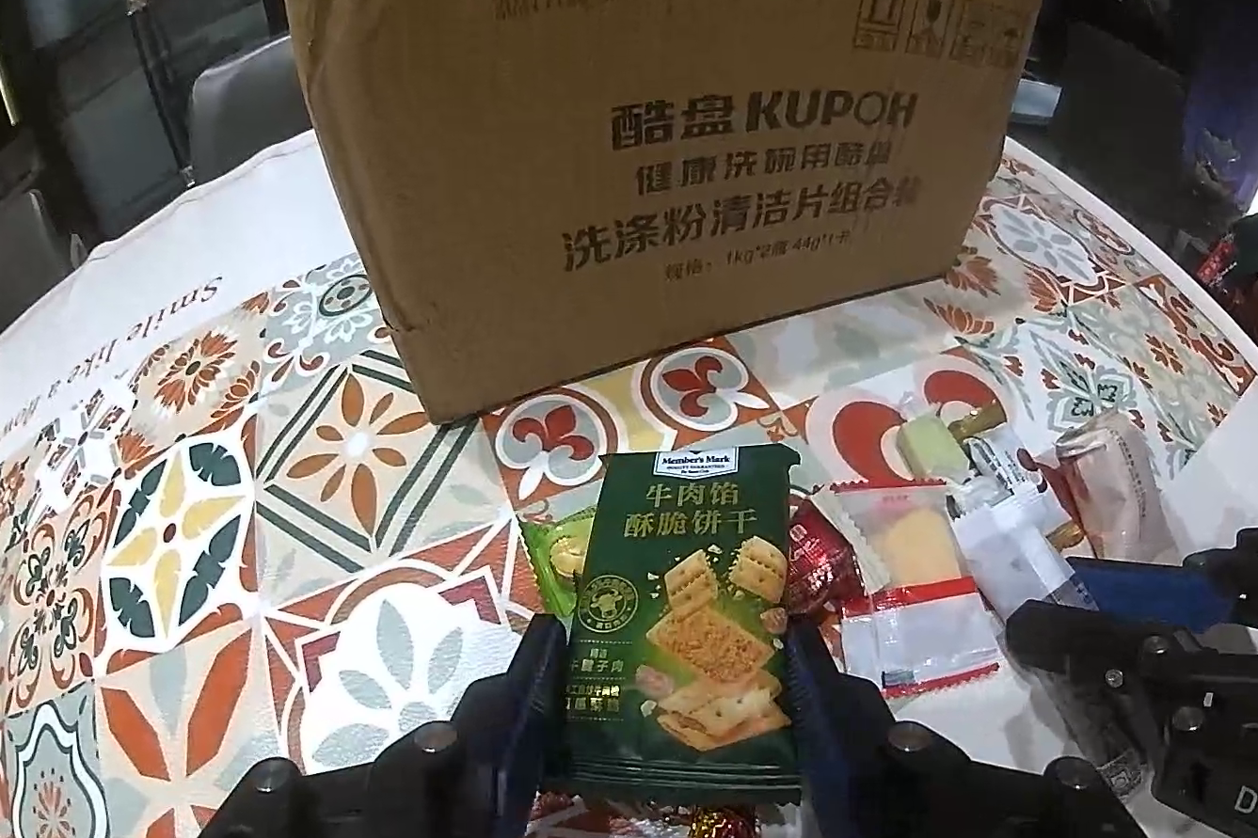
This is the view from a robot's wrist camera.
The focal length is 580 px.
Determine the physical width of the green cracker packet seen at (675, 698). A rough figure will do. My estimate is 4 centimetres.
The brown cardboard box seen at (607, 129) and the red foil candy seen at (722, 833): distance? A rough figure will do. About 16 centimetres.
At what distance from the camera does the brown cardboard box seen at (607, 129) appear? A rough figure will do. It's about 12 centimetres away.
